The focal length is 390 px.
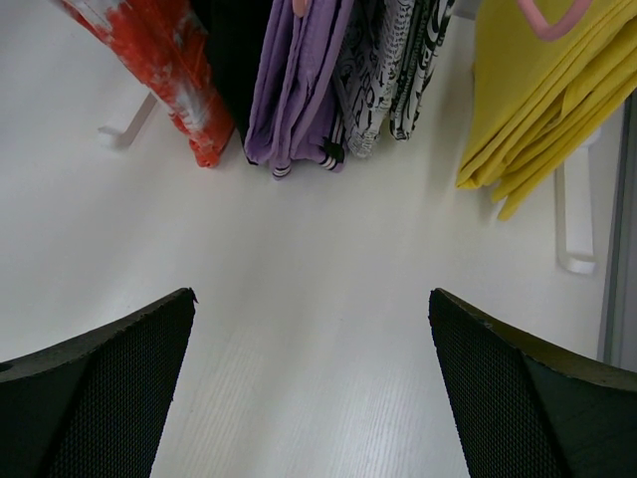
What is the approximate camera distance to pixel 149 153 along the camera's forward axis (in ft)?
1.587

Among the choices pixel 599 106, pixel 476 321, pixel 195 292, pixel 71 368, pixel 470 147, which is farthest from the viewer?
pixel 195 292

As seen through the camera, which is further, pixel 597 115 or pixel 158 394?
pixel 597 115

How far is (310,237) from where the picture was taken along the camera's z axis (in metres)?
0.452

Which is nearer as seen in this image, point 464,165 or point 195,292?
point 464,165

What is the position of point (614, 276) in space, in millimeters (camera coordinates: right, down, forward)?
(340, 39, 442)

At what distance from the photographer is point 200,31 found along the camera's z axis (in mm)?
369

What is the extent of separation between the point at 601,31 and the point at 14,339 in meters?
0.578

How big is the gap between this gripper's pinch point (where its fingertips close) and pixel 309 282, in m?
0.288

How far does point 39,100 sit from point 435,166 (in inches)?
20.53

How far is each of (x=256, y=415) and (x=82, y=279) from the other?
0.246 m

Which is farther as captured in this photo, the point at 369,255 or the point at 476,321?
the point at 369,255

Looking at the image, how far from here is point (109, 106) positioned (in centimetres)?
50.5

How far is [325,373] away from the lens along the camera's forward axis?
40.6 centimetres

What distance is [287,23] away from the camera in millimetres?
265

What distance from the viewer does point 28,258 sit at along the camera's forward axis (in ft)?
1.443

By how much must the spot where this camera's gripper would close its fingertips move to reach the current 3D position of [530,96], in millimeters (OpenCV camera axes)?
(169, -134, 153)

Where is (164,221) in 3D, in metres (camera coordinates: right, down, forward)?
(-0.180, -0.024, 0.456)

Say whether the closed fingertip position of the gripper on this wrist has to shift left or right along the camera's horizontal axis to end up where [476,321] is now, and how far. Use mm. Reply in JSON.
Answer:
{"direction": "right", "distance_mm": 48}

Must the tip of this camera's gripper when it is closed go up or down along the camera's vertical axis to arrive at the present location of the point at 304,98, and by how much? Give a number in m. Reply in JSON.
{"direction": "up", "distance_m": 0.139}

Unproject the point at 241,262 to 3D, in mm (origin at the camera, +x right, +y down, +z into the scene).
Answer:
(-87, 23, 442)

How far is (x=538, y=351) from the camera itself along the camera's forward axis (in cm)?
8.8

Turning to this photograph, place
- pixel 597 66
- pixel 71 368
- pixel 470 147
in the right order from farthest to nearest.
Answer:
pixel 470 147 > pixel 597 66 > pixel 71 368

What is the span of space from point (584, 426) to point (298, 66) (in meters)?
0.293

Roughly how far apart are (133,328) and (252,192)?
37.7 centimetres

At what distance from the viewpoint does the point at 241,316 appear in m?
0.423

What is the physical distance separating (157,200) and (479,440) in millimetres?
442
